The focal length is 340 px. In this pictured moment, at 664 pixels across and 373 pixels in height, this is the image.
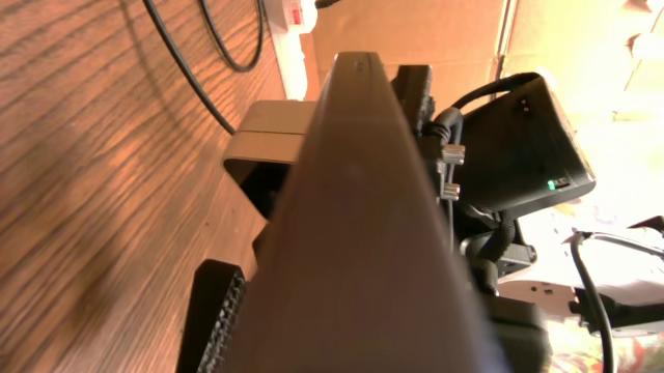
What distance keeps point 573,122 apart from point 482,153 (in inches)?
36.40

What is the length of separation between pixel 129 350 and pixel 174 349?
0.042m

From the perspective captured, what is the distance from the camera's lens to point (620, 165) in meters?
0.958

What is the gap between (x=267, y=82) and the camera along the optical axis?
1.362 ft

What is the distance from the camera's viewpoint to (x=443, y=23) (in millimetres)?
753

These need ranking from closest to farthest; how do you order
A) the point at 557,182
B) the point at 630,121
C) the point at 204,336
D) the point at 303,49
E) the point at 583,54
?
1. the point at 204,336
2. the point at 557,182
3. the point at 303,49
4. the point at 583,54
5. the point at 630,121

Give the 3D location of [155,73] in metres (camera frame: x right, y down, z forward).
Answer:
(-0.105, -0.068, 0.198)

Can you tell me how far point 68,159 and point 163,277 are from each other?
0.088m

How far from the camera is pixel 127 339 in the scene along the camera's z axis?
0.544ft

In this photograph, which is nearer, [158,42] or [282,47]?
[158,42]

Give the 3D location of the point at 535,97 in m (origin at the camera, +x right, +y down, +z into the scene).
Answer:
(0.096, -0.042, 0.158)

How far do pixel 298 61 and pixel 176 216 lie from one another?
1.113ft

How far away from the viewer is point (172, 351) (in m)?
0.202

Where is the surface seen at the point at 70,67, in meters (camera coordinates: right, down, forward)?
(-0.112, -0.051, 0.141)

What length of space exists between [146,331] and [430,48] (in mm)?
801

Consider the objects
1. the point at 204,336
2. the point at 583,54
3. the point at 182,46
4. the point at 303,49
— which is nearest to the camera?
the point at 204,336

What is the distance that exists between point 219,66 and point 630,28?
0.909 m

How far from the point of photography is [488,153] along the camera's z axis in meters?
0.166

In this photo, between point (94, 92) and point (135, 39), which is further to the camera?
point (135, 39)

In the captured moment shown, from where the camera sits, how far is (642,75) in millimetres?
794

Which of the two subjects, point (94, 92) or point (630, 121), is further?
point (630, 121)

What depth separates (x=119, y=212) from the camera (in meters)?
0.166

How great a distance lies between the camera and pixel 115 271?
161 mm
